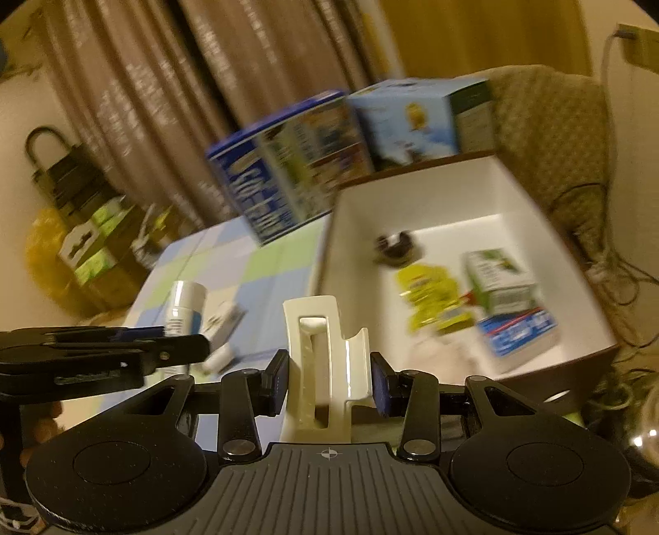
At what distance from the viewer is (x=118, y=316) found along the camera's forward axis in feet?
4.128

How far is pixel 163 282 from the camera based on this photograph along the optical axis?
698 millimetres

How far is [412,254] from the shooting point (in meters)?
0.454

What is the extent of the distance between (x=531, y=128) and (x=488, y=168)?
29.5 cm

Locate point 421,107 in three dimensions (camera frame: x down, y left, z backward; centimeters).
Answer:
(-27.8, -14.2, -41.0)

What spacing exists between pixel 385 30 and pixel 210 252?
65.5 centimetres

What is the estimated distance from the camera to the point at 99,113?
1.282 meters

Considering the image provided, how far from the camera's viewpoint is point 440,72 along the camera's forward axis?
0.512 metres

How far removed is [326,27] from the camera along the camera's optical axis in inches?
39.58

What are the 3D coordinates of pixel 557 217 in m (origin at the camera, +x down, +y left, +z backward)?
(-0.176, -0.585, -0.624)

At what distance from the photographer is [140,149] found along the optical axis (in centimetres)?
147.0

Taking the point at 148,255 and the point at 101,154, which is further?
the point at 101,154

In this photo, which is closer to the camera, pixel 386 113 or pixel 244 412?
pixel 244 412

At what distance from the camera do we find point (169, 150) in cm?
149.5

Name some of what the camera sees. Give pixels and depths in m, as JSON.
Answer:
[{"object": "cardboard box", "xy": [433, 206], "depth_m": 0.451}]

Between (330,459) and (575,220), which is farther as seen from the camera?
(575,220)

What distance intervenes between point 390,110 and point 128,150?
69.65 inches

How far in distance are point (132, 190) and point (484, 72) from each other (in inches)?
80.82
